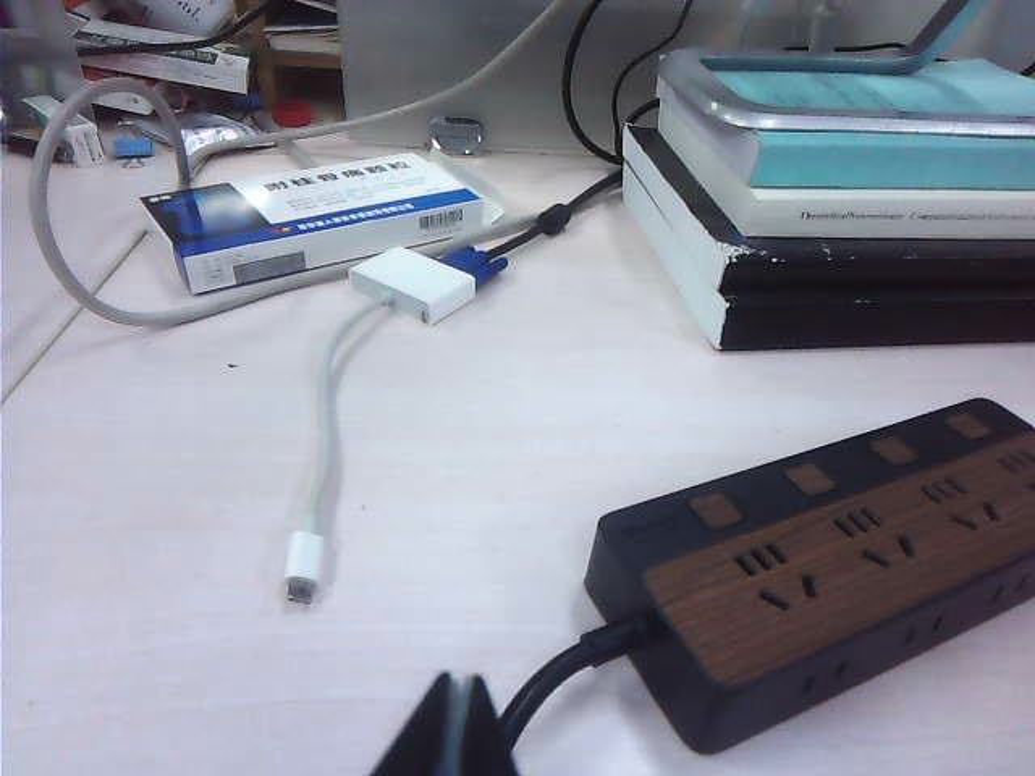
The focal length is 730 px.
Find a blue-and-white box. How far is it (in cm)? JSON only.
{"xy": [275, 225], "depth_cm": 41.7}
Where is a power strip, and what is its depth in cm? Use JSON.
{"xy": [796, 574], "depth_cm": 22.7}
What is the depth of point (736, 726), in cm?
20.5
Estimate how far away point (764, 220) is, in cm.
38.4
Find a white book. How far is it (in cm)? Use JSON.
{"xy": [961, 214], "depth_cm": 39.9}
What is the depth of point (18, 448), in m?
0.296
